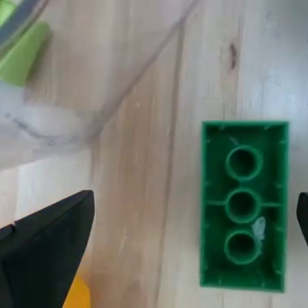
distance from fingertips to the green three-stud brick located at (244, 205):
1.9 centimeters
